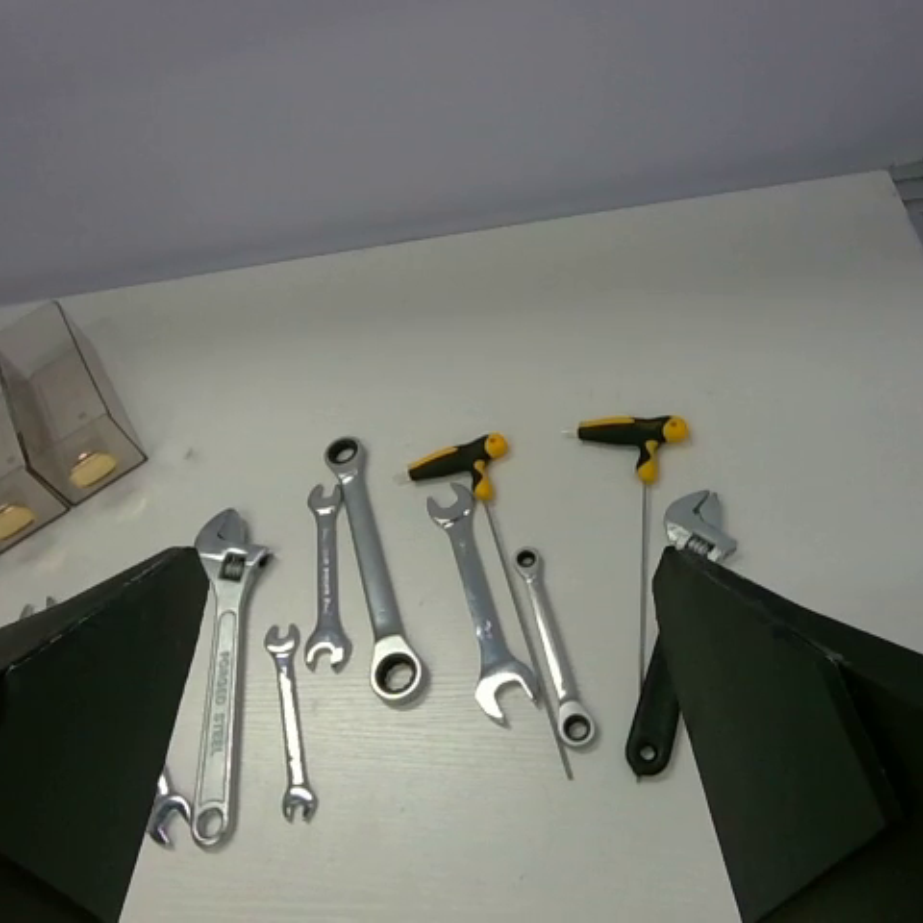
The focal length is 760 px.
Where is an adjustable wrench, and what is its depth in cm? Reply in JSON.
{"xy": [231, 562], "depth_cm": 57.8}
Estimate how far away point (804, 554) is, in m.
0.470
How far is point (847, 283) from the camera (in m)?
0.590
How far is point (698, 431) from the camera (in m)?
0.544
